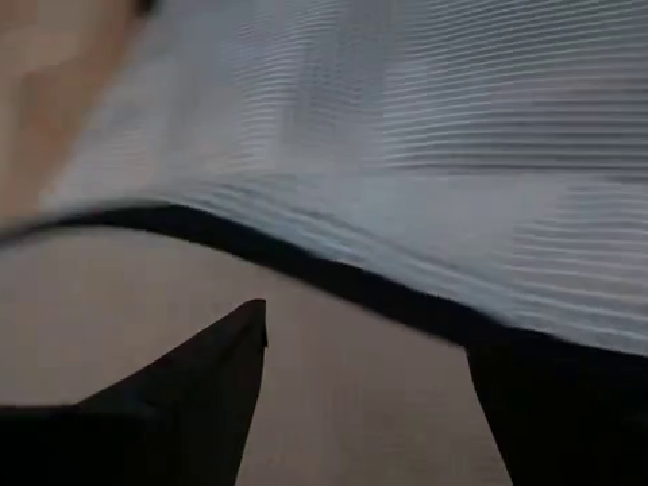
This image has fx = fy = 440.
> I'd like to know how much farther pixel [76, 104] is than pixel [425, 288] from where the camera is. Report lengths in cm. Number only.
10.4
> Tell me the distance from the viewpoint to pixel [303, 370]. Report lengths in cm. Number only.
15.4
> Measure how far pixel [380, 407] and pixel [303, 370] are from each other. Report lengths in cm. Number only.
2.9
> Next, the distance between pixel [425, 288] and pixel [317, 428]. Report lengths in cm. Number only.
6.0
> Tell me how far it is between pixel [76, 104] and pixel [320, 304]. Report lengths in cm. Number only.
20.2
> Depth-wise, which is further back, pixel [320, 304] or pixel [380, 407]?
pixel [320, 304]
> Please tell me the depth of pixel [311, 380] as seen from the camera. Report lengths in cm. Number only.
15.2
